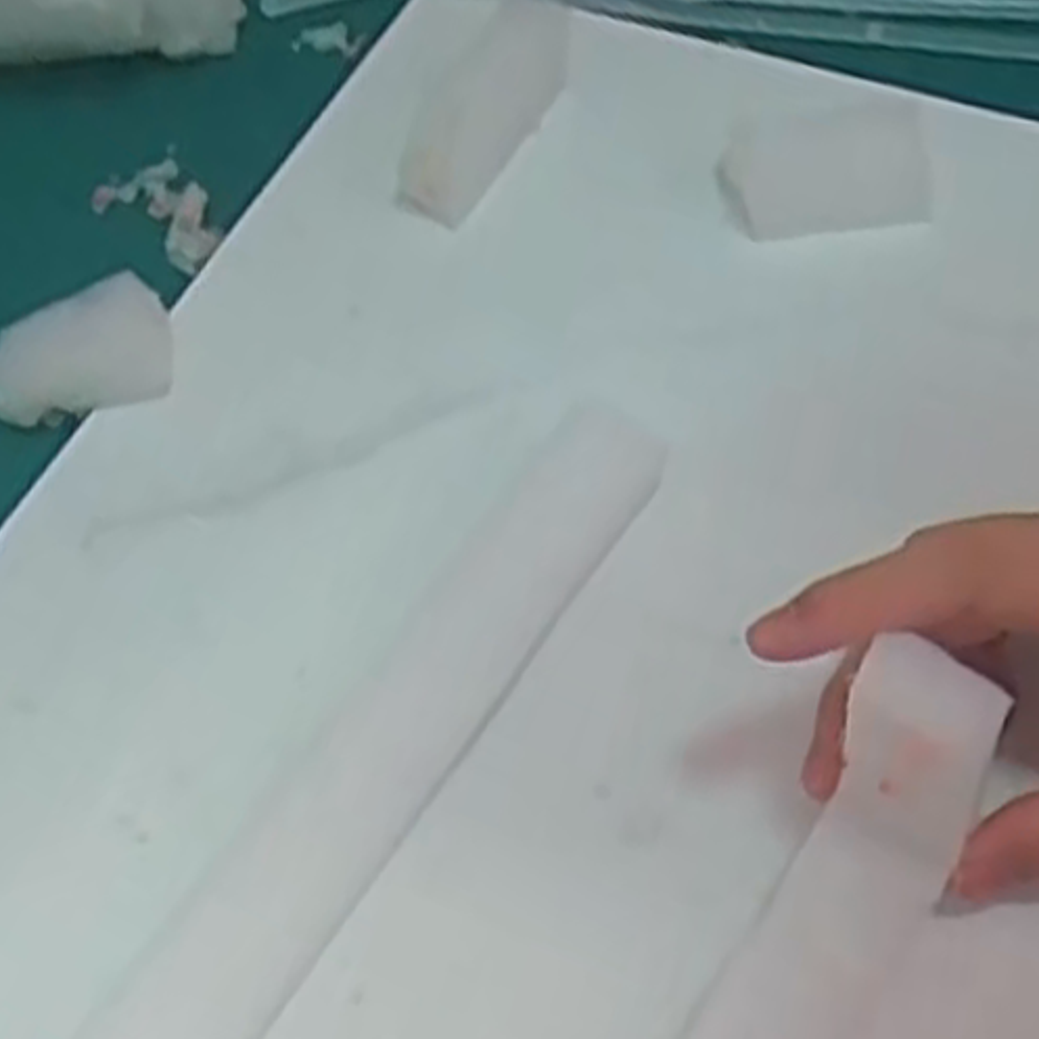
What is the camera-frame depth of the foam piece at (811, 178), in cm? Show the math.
Edge pixels: (718, 183), (929, 158)
Real size across the line of sight ≈ 6.5 cm
Size in the image = √((929 − 718)² + (183 − 158)²) = 212 px
Focal length ≈ 1550 px
Depth = focal length × real size ÷ size in the image = 1550 × 6.5 ÷ 212 = 47.5 cm
